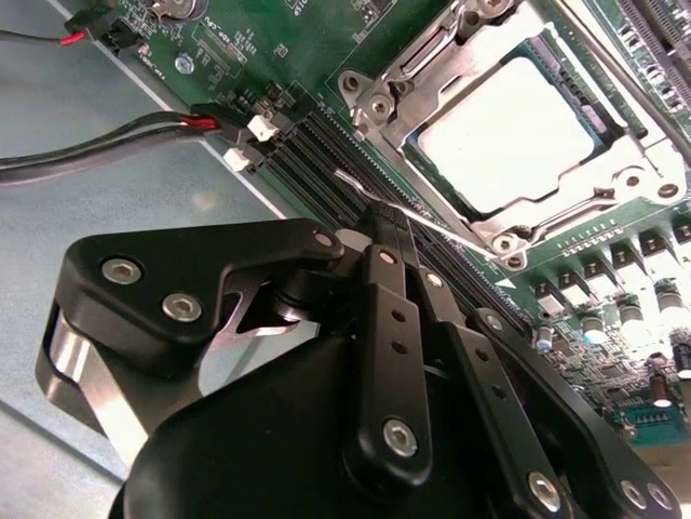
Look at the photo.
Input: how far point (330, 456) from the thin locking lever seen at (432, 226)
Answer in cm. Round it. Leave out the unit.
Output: 12
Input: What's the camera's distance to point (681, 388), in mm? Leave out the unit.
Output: 179
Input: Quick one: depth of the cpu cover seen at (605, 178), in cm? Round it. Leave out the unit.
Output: 13
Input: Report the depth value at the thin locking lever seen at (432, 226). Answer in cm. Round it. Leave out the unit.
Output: 17
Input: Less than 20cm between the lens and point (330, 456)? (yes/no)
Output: Yes
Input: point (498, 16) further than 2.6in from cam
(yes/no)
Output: Yes
